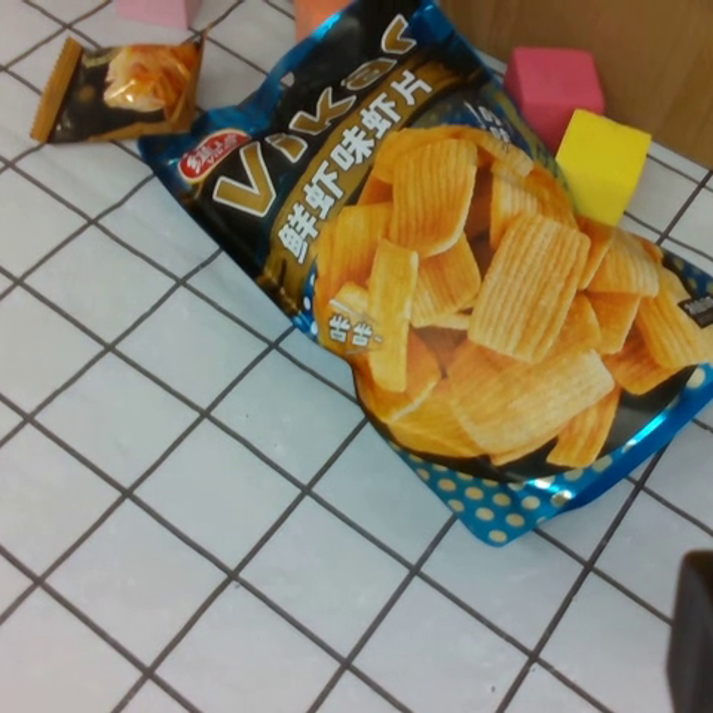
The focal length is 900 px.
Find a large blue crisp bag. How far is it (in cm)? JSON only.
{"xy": [529, 348], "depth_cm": 30.7}
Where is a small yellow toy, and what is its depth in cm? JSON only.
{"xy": [602, 155], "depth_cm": 37.1}
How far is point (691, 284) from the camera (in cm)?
32.9
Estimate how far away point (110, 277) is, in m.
0.357
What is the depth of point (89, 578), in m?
0.295
